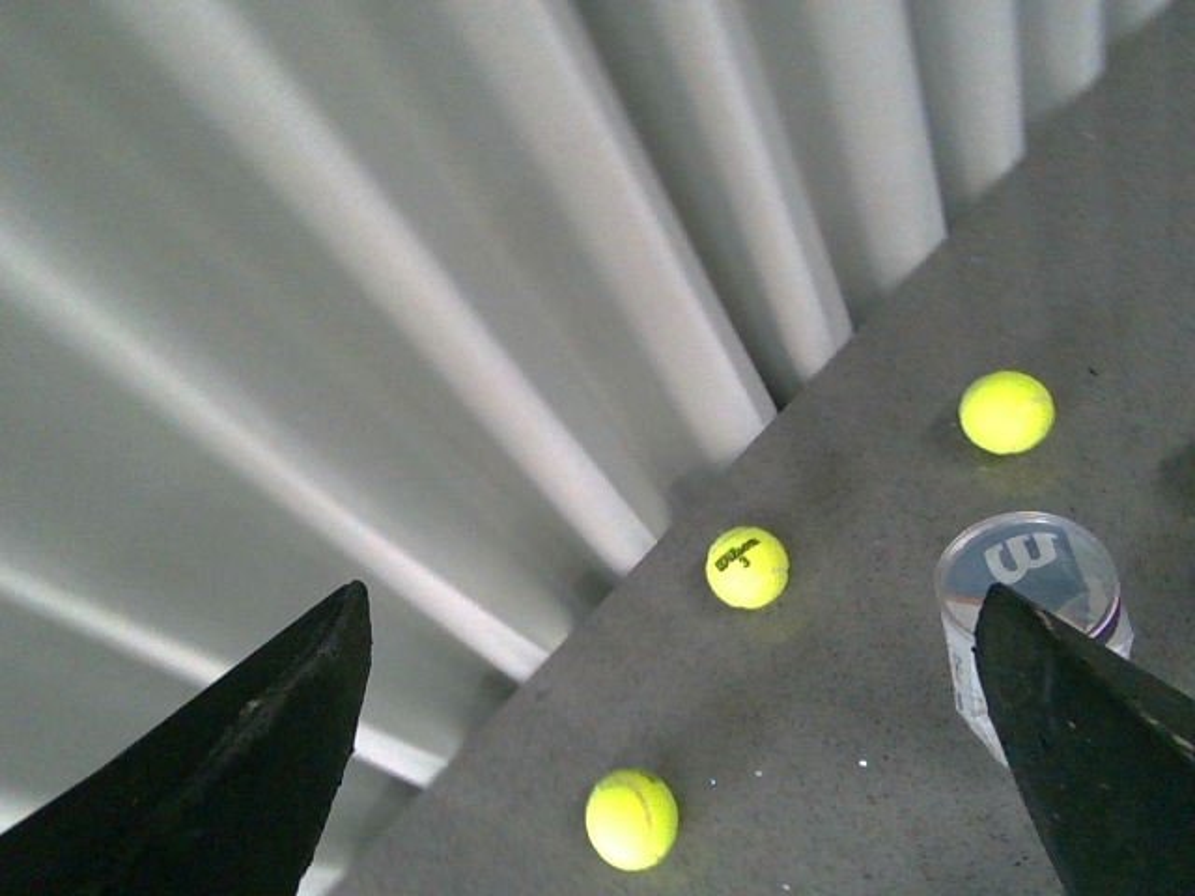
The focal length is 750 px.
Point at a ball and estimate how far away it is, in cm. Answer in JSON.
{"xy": [749, 559], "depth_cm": 61.6}
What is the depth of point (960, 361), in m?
0.709
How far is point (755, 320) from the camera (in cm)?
72.2
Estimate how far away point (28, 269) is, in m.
0.382
